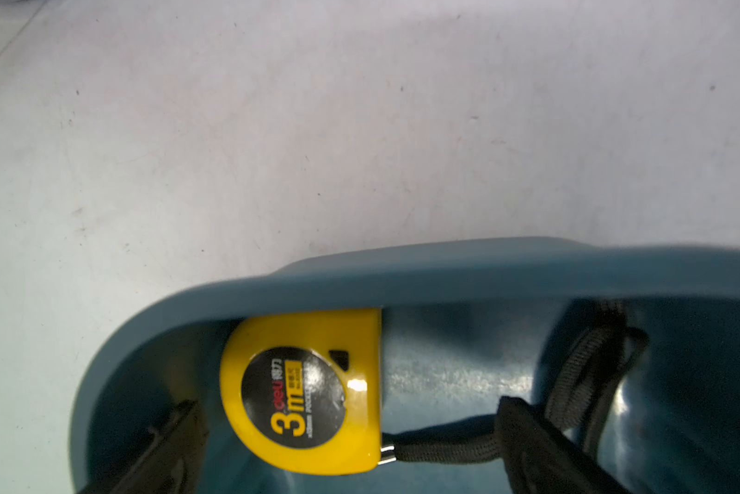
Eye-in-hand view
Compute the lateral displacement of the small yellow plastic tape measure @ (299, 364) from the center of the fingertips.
0.4 in to the left
